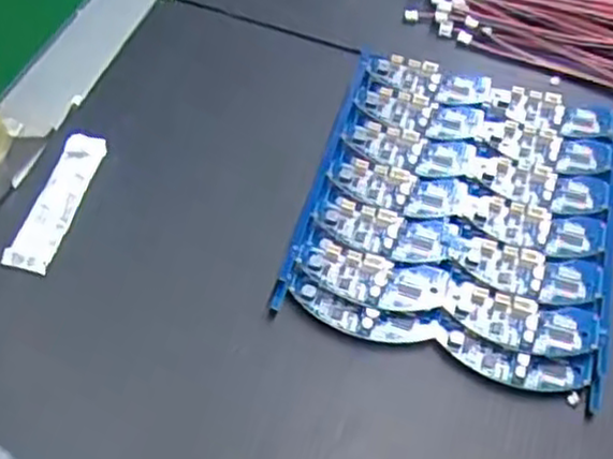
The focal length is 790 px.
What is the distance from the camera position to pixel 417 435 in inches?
12.24

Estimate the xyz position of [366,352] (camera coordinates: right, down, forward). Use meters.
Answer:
(0.025, 0.051, 0.329)

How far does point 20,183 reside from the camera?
367mm

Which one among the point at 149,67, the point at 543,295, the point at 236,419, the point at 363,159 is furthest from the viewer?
the point at 149,67

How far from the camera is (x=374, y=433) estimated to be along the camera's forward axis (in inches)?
12.19

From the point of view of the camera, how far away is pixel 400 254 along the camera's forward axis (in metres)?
0.349

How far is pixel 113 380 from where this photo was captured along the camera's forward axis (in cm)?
31.6

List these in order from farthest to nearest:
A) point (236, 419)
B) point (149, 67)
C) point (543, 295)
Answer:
1. point (149, 67)
2. point (543, 295)
3. point (236, 419)

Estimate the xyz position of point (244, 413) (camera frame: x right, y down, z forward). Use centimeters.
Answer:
(-2.5, 7.3, 31.2)

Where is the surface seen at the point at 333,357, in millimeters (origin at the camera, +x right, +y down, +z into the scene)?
(11, 53, 327)

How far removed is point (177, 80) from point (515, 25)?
0.196m

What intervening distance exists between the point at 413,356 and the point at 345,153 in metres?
0.107

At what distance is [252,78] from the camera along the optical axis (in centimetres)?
42.5

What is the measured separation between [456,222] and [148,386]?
0.510 feet

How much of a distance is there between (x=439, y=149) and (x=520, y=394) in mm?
125

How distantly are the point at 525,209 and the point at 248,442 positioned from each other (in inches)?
6.56

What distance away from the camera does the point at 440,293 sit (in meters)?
0.340

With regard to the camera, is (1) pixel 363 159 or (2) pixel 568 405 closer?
(2) pixel 568 405

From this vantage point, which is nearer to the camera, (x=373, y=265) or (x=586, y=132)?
(x=373, y=265)

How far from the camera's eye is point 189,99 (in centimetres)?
41.3

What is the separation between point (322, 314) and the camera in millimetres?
336

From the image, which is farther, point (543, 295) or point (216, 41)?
point (216, 41)

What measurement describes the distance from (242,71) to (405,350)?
0.600 feet
